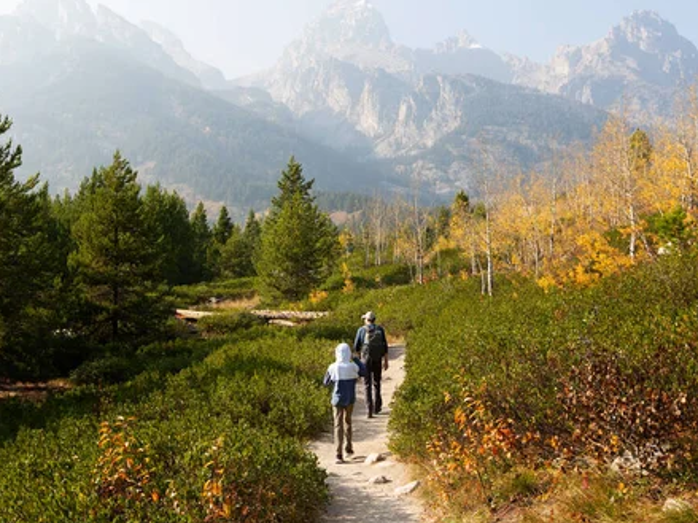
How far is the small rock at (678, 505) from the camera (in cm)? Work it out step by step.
Opposite edges: (661, 507), (691, 506)
Physical size: about 25.2 cm
Apparent size = sqrt((691 - 661)^2 + (507 - 506)^2) = 30 px
Focal length: about 510 px
Distance = focal length * physical size / apparent size = 510 * 25.2 / 30 = 428.4 cm
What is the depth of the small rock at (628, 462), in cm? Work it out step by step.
Opposite edges: (610, 465), (643, 465)
Physical size: about 32.9 cm
Apparent size = 643 - 610 = 33 px
Distance = focal length * physical size / apparent size = 510 * 32.9 / 33 = 508.5 cm
